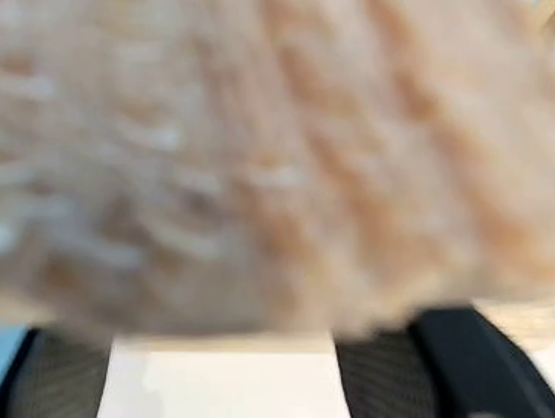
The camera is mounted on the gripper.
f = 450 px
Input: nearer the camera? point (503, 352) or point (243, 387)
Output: point (503, 352)
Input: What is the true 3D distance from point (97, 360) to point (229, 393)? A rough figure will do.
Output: approximately 17 cm
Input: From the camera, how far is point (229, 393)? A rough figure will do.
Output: approximately 23 cm
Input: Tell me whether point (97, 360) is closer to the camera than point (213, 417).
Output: yes
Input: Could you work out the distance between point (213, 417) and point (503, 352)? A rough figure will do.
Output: approximately 19 cm
